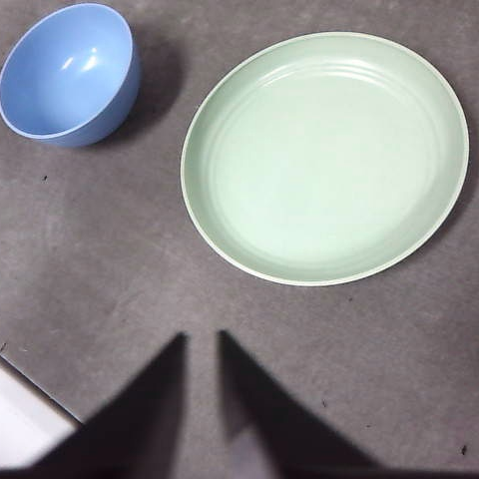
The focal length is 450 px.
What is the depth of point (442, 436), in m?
0.27
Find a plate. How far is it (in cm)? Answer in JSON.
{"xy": [324, 158], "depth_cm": 34.6}
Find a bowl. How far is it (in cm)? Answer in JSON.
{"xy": [68, 75], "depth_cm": 44.6}
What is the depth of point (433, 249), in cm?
30.6
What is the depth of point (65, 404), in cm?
35.8
